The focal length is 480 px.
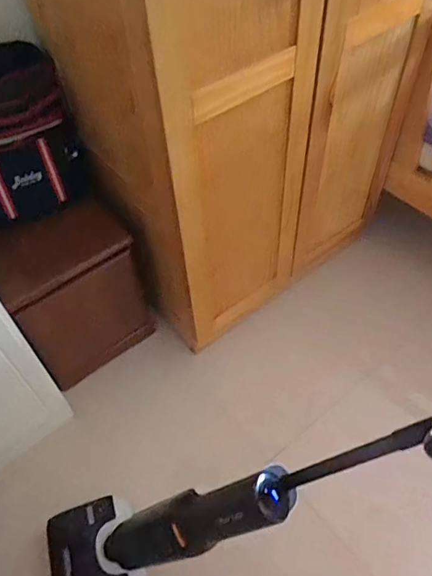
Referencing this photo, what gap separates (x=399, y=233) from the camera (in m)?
1.67

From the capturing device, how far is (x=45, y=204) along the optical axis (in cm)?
122.5

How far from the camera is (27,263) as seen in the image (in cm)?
129.7

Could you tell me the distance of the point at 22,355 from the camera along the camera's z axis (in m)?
1.13

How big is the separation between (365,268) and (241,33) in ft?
3.53

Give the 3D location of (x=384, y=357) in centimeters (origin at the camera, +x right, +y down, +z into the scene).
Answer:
(67.2, 27.9, 190.7)

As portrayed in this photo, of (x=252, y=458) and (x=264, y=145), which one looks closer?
(x=264, y=145)

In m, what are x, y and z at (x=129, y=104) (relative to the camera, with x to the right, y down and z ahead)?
(-0.171, -0.360, 0.936)

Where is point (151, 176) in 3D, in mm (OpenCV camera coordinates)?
(-139, -242, 1030)

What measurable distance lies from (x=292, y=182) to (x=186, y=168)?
439 mm

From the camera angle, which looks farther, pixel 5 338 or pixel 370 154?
pixel 370 154

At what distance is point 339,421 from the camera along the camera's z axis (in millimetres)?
1474

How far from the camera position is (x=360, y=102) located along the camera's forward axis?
1293mm

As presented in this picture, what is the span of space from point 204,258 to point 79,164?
1.350 feet

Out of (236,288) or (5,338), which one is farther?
(236,288)

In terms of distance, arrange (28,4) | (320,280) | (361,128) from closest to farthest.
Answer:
1. (28,4)
2. (361,128)
3. (320,280)

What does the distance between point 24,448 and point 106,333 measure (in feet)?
1.29

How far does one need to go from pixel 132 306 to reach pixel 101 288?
144mm

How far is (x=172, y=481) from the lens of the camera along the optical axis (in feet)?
4.69

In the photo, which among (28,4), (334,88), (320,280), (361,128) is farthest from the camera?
(320,280)

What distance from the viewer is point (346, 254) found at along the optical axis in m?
1.74

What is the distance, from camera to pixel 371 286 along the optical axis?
70.72 inches

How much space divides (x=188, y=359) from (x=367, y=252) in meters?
0.79
